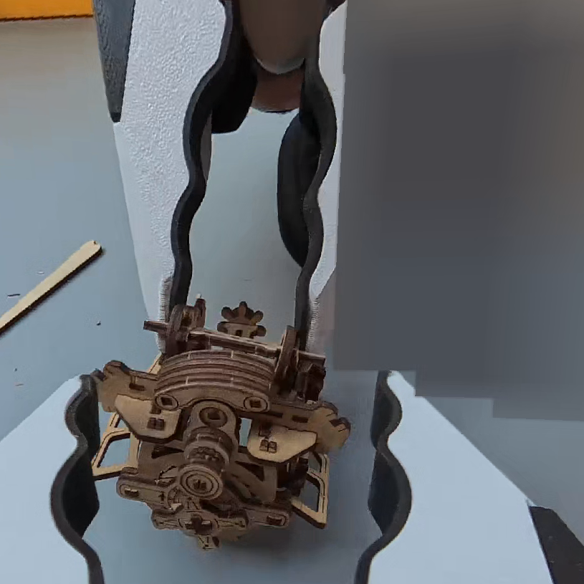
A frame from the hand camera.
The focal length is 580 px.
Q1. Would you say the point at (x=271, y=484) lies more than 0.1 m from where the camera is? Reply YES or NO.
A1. YES.

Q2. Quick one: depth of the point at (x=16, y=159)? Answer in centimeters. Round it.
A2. ~33 cm.

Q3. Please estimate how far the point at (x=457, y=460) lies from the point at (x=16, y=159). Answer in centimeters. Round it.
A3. ~31 cm.

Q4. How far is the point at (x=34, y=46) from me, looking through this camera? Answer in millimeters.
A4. ~397 mm.

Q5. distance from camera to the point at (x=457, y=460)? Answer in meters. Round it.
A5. ~0.10 m.

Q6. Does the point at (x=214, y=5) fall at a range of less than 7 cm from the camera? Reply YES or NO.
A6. NO.

